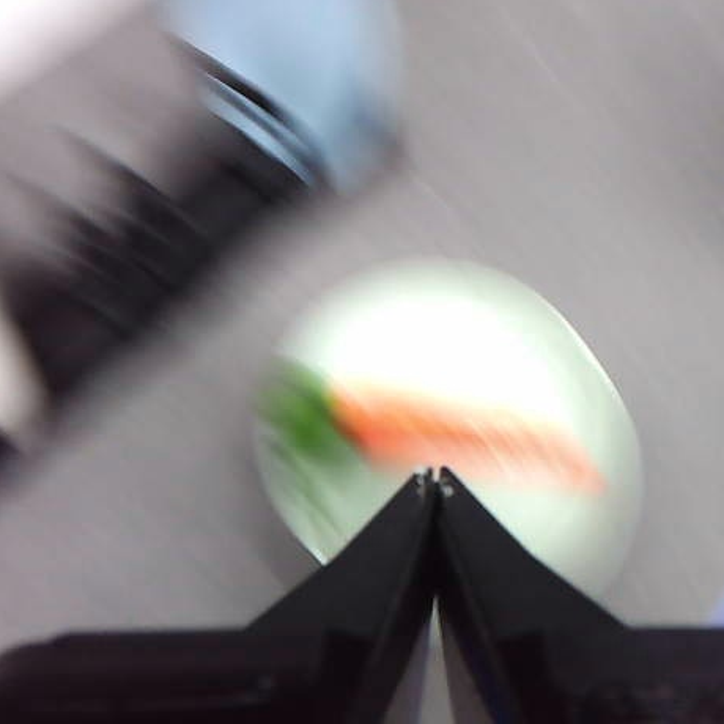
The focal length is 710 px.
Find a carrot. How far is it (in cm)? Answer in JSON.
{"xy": [402, 428], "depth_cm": 45.5}
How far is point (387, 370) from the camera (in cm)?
48.6
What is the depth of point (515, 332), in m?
0.489
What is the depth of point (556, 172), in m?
0.569
